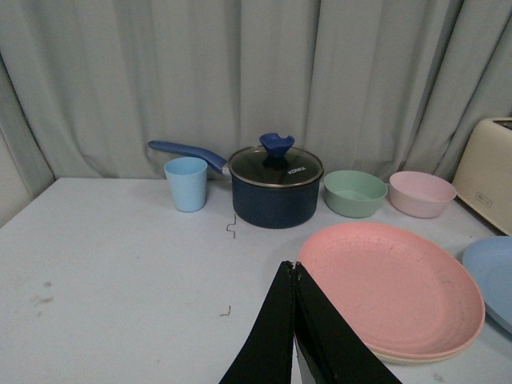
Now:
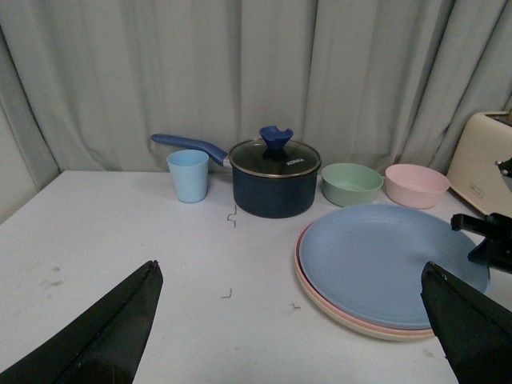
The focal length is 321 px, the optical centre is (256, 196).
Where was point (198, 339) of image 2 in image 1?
[195, 362]
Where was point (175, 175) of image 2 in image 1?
[173, 184]
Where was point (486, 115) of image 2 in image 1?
[494, 121]
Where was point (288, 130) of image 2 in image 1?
[289, 137]
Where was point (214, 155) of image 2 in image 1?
[213, 163]
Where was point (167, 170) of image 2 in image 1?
[165, 178]
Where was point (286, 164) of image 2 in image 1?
[288, 173]
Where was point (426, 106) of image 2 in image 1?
[432, 112]
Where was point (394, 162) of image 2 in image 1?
[399, 168]
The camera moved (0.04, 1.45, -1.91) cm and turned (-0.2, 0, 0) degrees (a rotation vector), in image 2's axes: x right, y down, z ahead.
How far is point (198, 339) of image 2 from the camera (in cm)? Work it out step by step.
Same point in image 1: (195, 362)
Lens distortion: small
Corrected for the turn = (195, 362) rotated by (0.2, 0, 0) degrees = (195, 361)
Shift in y = 361 - 339 = 22 px
Pixels from centre = 361 - 196 = 165 px
Depth = (focal length * move down - pixels from centre * move ahead) / shift = (321 * 1.45 - 165 * (-1.91)) / 22 = (465.45 - (-315.15)) / 22 = 780.6 / 22 = 35.5 cm
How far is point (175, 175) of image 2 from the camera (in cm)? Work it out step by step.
Same point in image 1: (173, 184)
Lens distortion: small
Corrected for the turn = (173, 184) rotated by (0.2, 0, 0) degrees = (173, 183)
Shift in y = 183 - 175 = 8 px, too small to triangulate
Depth by eye: about 57.7 cm
